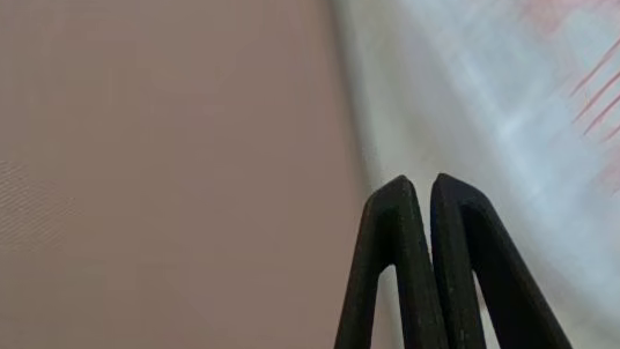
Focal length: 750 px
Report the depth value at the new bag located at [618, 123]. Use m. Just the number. 0.660
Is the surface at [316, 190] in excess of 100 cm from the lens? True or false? False.
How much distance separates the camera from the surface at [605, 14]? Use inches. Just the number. 26.7
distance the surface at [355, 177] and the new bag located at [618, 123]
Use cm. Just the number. 26.3
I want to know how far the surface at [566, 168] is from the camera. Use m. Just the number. 0.661
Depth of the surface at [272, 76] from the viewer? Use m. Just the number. 0.617
